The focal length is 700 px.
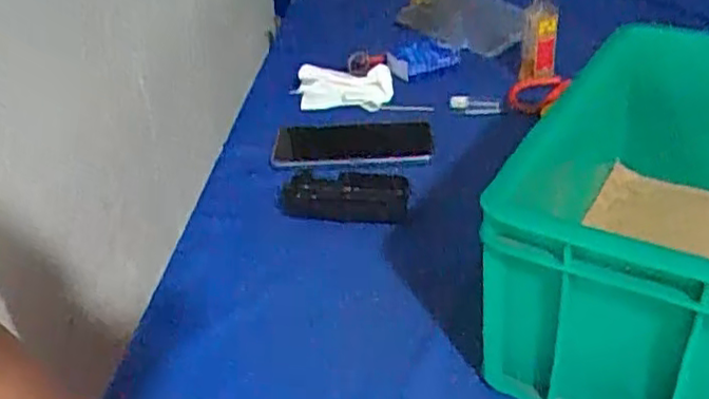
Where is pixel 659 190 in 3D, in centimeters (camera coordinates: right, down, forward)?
(25.9, -0.8, 59.5)

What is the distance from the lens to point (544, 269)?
14.75 inches

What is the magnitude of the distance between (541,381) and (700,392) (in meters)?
0.09

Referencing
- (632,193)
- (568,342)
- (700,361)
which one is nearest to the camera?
(700,361)

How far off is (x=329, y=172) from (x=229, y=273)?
130mm

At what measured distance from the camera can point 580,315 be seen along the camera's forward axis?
389 millimetres

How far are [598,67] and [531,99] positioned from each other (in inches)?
9.57

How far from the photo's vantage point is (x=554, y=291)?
0.38 m

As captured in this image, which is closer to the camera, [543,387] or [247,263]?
[543,387]

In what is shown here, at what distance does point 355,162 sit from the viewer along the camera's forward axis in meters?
0.66

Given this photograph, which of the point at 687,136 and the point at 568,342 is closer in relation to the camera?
the point at 568,342

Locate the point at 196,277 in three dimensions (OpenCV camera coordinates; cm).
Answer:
(-14.6, 7.2, 64.8)

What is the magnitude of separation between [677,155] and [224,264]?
0.42 meters

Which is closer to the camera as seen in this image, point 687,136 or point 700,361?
point 700,361

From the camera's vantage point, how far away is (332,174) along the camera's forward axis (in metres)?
0.65

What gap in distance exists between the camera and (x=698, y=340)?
0.36m

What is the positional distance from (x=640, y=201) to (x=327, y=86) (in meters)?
0.34

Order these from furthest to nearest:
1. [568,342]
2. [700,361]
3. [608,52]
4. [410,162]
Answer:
[410,162] > [608,52] > [568,342] > [700,361]

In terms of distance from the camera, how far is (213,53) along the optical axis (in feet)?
2.64

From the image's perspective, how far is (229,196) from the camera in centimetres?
62.0

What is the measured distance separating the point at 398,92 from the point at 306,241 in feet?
0.71

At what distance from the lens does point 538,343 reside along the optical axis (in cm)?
41.9

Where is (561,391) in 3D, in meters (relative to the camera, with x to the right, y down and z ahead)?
(0.127, 0.117, 0.430)
